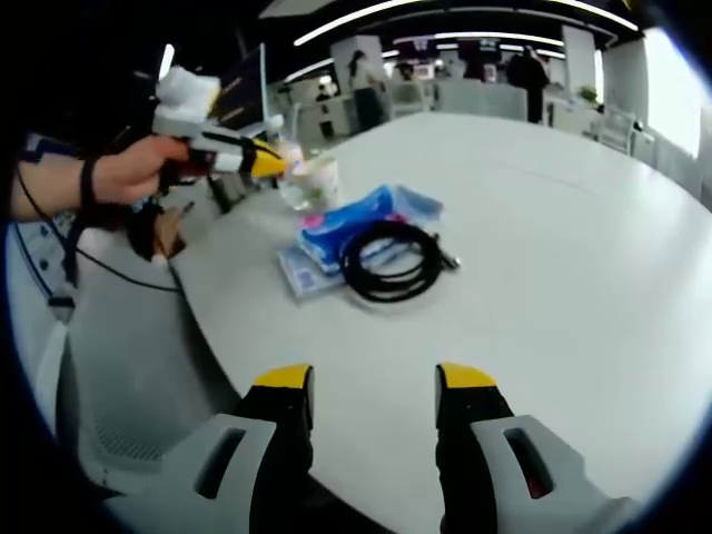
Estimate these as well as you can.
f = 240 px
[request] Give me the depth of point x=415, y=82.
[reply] 217.7 centimeters
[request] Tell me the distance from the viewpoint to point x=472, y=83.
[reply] 80.8 centimeters
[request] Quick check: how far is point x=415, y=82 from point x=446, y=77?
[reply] 104.9 centimeters
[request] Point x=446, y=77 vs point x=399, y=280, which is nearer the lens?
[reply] point x=399, y=280
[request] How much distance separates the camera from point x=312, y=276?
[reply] 25.8 centimeters
